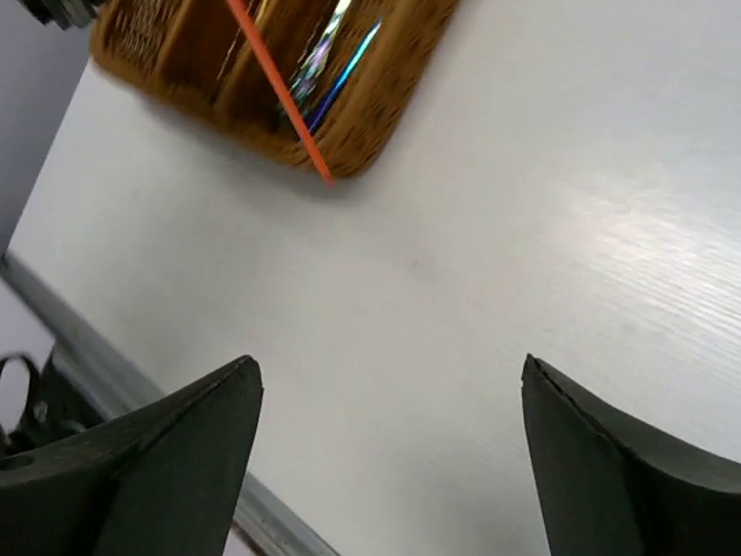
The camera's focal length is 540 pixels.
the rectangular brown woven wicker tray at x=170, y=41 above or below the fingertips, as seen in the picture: above
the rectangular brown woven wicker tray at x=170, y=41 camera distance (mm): 414
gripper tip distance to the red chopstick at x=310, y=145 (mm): 226
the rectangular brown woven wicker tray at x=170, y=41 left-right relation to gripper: left
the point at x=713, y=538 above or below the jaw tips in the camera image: below
